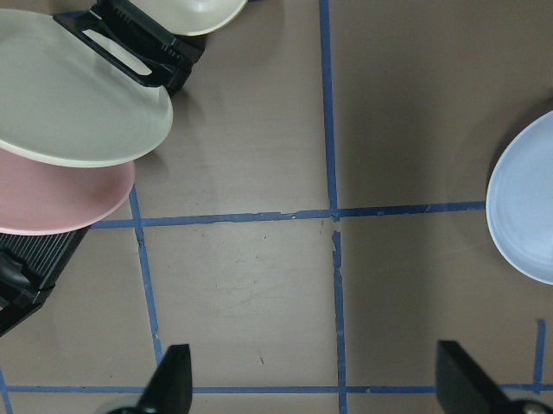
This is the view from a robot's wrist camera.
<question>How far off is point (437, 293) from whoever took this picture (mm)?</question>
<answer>482 millimetres</answer>
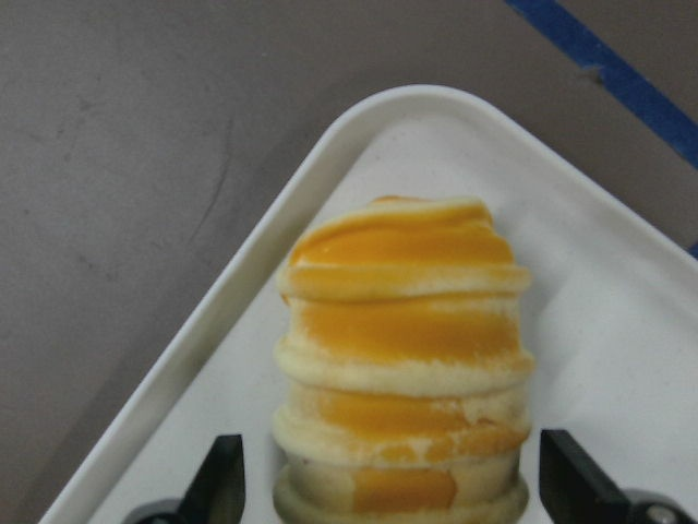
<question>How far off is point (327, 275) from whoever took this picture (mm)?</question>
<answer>118 millimetres</answer>
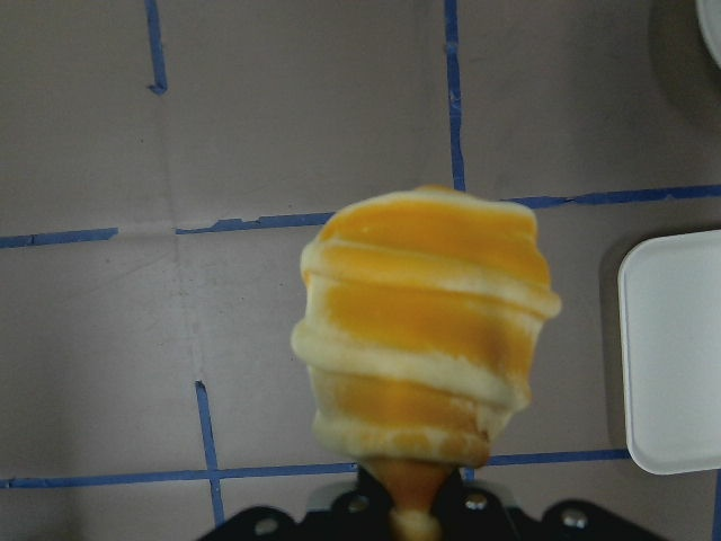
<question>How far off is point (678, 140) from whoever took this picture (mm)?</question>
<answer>434 millimetres</answer>
